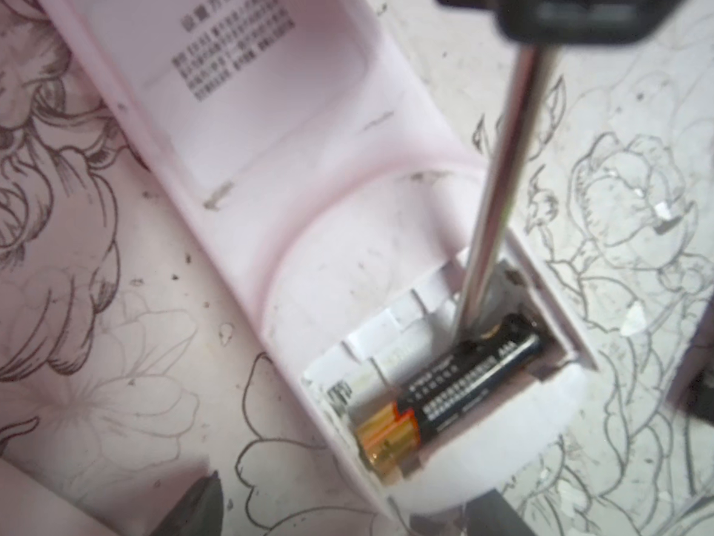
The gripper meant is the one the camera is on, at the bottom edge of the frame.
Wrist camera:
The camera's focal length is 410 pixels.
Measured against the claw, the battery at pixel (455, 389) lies right.
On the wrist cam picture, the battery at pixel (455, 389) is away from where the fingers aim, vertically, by 3 cm up.
